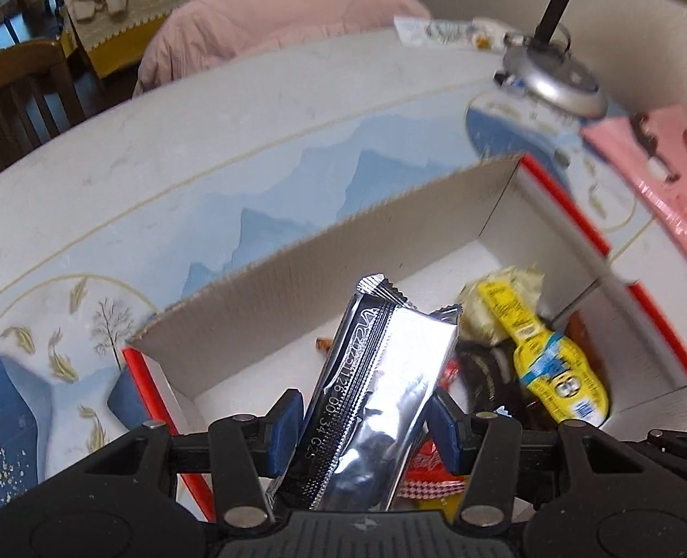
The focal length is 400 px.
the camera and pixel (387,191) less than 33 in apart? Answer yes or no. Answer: Yes
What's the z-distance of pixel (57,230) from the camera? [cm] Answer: 32.5 cm
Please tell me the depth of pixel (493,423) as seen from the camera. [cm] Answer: 9.6 cm
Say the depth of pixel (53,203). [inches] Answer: 13.4 in
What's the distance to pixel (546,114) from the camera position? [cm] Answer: 46.9 cm
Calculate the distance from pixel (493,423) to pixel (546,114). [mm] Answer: 515 mm
